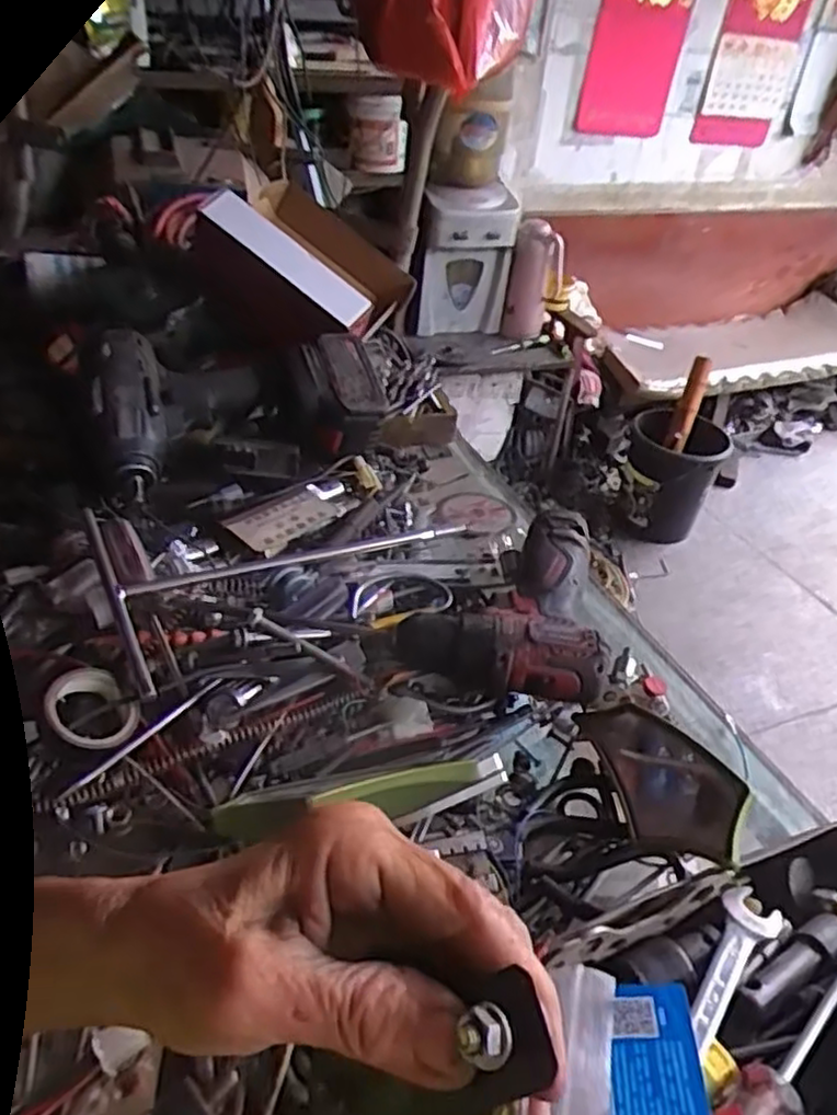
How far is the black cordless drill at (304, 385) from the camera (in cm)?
68.5
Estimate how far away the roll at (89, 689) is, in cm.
45.3
